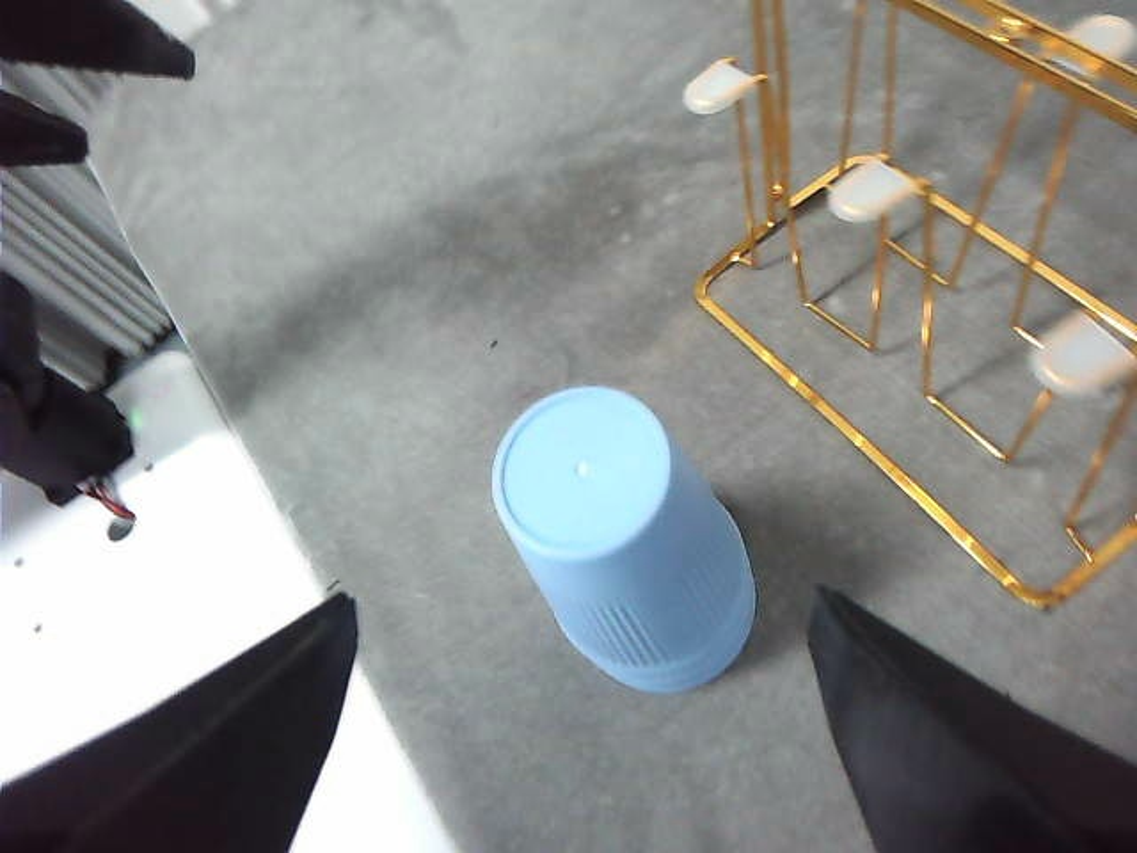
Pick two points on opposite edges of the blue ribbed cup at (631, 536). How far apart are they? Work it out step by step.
True size ≈ 6.5 cm
Edges: (542, 590), (710, 489)
Apparent size = √((710 - 542)² + (590 - 489)²) = 196 px
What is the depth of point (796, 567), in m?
0.358
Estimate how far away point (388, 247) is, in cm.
52.3
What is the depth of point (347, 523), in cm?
43.4
